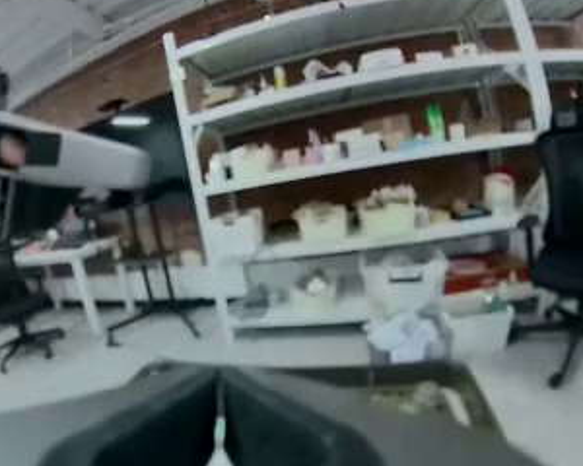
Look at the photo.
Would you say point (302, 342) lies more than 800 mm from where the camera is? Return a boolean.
true

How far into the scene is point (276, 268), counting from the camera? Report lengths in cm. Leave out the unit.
216.7

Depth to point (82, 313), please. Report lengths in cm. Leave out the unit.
234.9

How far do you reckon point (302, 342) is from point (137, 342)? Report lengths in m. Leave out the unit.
1.170

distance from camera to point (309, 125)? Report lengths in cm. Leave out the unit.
203.0

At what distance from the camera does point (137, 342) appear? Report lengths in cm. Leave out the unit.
182.4

